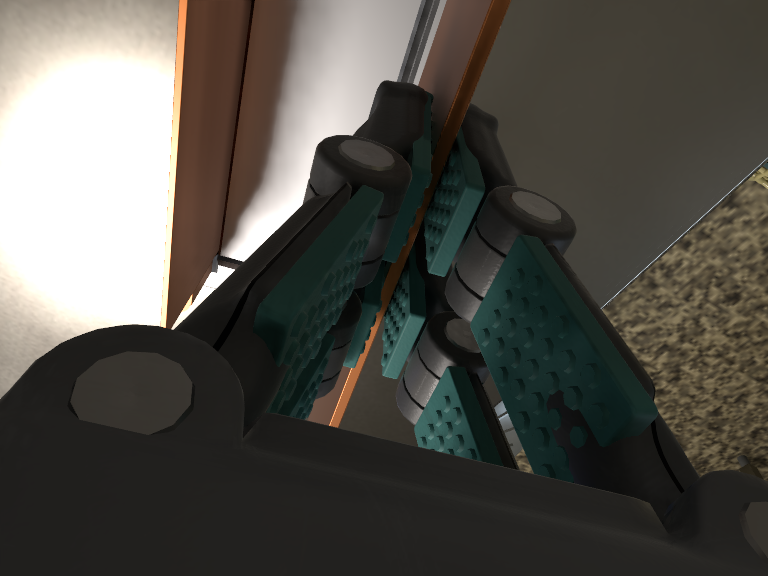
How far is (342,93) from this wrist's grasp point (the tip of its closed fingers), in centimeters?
15.3

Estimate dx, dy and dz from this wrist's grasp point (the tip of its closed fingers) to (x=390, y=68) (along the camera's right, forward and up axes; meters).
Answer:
(-0.002, 0.121, 0.086)

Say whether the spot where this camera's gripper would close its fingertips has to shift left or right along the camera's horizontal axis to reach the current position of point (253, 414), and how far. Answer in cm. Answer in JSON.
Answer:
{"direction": "left", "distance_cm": 1.8}

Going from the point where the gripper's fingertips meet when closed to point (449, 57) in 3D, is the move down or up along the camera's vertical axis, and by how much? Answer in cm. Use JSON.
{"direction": "up", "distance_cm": 3.4}

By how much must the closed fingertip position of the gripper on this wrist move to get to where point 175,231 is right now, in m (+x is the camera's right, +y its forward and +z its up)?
(-0.094, 0.098, 0.007)

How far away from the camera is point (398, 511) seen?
1.42 inches

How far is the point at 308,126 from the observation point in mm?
268

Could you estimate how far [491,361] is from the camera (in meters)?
0.09

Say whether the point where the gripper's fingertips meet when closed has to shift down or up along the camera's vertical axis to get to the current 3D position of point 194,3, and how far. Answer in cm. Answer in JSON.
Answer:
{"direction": "up", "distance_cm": 7.7}

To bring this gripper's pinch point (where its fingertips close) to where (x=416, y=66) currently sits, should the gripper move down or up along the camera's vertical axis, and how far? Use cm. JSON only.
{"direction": "up", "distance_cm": 8.7}

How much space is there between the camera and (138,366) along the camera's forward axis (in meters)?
0.04

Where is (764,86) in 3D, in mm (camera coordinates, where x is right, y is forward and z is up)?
(191, 267, 101)

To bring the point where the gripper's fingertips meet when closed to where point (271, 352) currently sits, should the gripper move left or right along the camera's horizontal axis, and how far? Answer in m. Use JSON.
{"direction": "left", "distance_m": 0.017}

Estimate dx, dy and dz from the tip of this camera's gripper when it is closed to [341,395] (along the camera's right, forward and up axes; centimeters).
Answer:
(-1.7, 1.5, -4.6)

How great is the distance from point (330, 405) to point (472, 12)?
11.3 cm

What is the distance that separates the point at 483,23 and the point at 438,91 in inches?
1.26

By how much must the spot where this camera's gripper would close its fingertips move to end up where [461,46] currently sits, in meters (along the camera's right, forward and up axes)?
(0.010, -0.024, 0.030)

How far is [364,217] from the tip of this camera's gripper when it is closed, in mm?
58

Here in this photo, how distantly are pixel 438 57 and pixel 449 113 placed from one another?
0.167 ft

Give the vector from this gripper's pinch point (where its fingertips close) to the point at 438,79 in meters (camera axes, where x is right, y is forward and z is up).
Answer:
(0.008, -0.003, 0.032)
